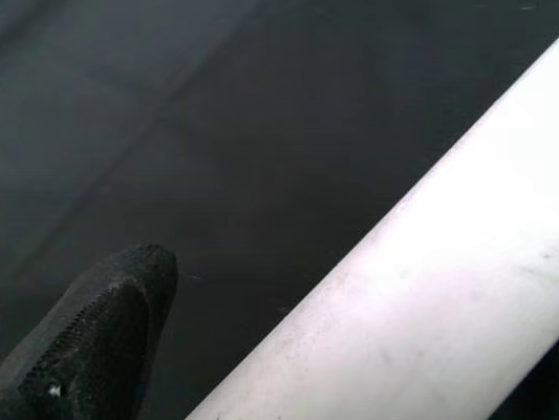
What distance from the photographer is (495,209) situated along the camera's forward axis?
6.4 centimetres

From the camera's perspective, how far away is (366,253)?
0.232ft

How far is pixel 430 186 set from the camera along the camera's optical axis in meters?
0.072

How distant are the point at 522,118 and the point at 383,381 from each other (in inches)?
1.87

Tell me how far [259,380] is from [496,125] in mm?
57

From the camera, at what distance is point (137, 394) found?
3.00 inches

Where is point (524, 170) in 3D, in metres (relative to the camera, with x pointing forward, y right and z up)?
(0.065, 0.037, 0.006)

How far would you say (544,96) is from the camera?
0.232ft

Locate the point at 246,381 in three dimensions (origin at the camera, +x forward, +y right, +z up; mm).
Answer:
(69, -5, -28)

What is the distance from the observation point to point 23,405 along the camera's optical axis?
56 millimetres

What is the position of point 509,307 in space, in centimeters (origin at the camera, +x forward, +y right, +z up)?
(6.0, 3.2, -1.4)

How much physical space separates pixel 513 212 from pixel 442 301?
0.017 metres

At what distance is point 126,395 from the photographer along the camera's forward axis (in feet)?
0.239

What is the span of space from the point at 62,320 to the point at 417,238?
2.24 inches

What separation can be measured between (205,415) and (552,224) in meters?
0.060

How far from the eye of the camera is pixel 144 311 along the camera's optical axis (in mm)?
78

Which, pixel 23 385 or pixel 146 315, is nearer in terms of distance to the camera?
pixel 23 385

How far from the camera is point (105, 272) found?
7.8 centimetres
